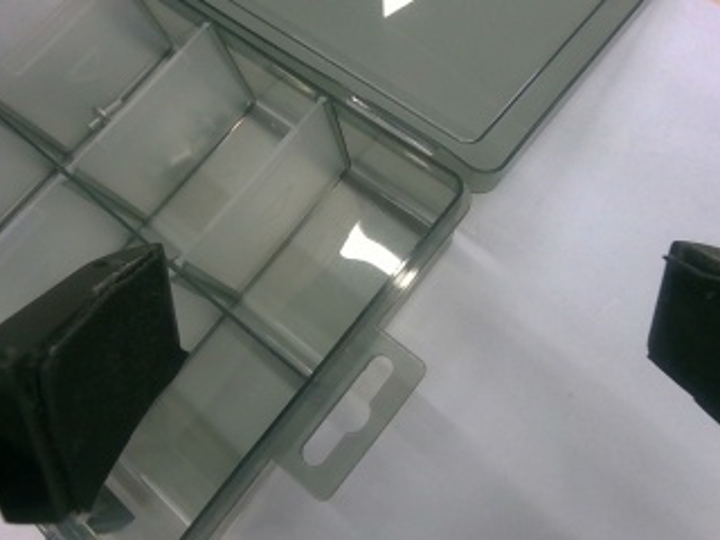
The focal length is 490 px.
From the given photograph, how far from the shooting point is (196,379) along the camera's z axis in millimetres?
167

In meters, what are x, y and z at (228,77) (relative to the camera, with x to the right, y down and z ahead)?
(-0.046, -0.067, 0.172)

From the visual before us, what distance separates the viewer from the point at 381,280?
16.6cm

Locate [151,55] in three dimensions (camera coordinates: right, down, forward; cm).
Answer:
(-8.4, -8.7, 19.9)

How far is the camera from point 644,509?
13.7 centimetres

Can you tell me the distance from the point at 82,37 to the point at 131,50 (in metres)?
0.02

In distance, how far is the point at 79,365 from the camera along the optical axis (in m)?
0.06

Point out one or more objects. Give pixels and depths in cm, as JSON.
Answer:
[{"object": "table", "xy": [498, 390], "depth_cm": 15.2}]

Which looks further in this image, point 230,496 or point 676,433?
point 676,433

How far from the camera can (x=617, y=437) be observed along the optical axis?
0.469ft

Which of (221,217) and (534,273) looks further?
(534,273)

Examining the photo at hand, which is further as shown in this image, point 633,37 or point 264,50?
point 633,37

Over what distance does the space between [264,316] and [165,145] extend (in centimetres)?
6.7

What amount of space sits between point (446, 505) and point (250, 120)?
0.498 ft

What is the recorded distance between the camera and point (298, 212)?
0.556 ft

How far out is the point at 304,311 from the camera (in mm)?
168

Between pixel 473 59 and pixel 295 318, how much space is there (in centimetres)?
11.6

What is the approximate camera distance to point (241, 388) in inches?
6.47
